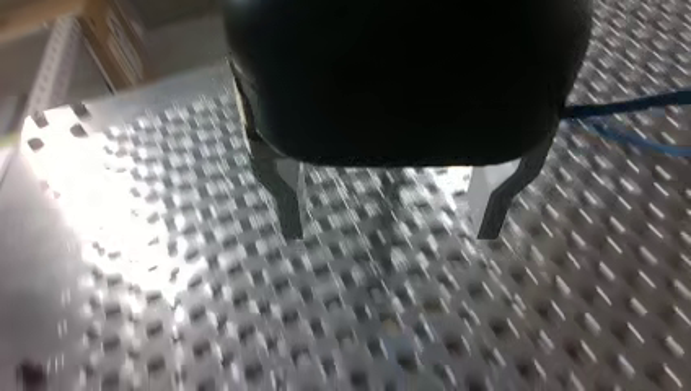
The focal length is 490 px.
So how far away from us is the spot at pixel (x=251, y=362) in this picture? Answer in centimeters. Digits only.
=> 20.8
Is the spot at pixel (x=17, y=202) nearer the camera than the spot at pixel (x=274, y=347) is?
=> no
Compared with the spot at pixel (x=28, y=263), is the spot at pixel (x=75, y=329) farther from the camera?
=> no
Let me know the depth of the perforated table at (x=163, y=269). Answer in centimeters. Digits only.
=> 25.4
Checking: how far is the spot at pixel (x=654, y=266) from my camera right now? Answer in centimeters. Digits only.
=> 20.7
distance the spot at pixel (x=75, y=329) and the perforated table at (x=163, y=269)
Answer in centimeters. Digits only.
=> 4.7
What depth does the camera see the spot at pixel (x=512, y=369) at? Answer in centimeters. Digits only.
=> 18.7
